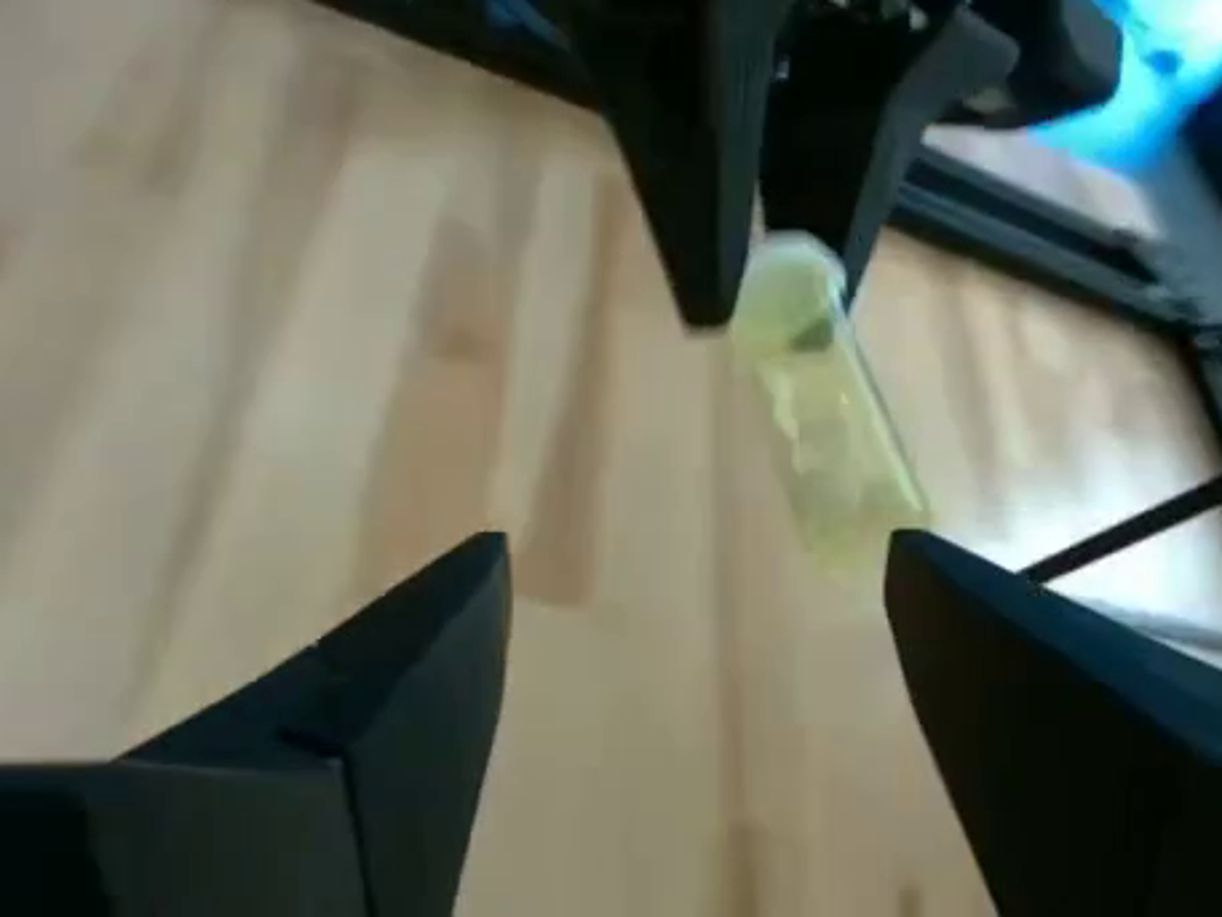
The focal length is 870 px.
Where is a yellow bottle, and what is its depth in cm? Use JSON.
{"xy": [851, 490], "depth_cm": 15.5}
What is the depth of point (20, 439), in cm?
26.0
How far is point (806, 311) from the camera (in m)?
0.165
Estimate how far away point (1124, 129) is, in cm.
283.5
